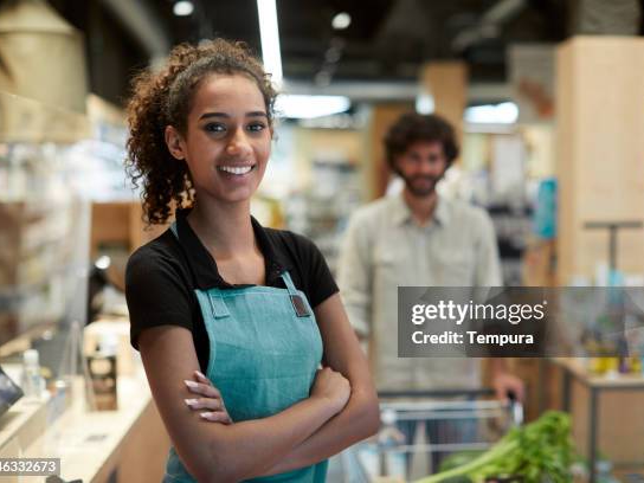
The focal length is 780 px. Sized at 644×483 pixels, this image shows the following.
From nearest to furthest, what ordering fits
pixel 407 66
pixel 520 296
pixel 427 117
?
pixel 520 296 → pixel 427 117 → pixel 407 66

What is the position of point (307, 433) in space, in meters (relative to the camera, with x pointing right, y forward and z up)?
(-0.03, 1.34, -0.33)

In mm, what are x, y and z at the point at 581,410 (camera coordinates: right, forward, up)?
(1365, 4060, -886)

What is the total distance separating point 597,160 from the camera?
399 cm

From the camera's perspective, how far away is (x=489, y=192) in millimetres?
5963

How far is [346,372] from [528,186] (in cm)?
526

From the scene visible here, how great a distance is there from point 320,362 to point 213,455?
12.7 inches

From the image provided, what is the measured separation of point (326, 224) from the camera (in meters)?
13.1

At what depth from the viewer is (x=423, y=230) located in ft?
9.07

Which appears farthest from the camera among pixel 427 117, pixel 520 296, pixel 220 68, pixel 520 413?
pixel 427 117

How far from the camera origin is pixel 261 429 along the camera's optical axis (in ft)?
4.22

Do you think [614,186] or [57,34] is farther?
[614,186]

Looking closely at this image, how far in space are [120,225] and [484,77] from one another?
397 inches

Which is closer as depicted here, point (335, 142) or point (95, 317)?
point (95, 317)

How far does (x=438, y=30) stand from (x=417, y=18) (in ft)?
2.76

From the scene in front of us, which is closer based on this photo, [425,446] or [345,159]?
[425,446]

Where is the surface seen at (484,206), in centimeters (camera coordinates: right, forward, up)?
(124, 588, 27)

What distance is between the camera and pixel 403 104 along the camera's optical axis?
13981 millimetres

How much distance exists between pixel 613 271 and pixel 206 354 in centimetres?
287

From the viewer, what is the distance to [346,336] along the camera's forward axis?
153cm

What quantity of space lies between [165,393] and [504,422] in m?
1.59

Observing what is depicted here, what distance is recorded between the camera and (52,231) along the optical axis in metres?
3.33

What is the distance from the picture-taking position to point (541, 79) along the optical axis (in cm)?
704
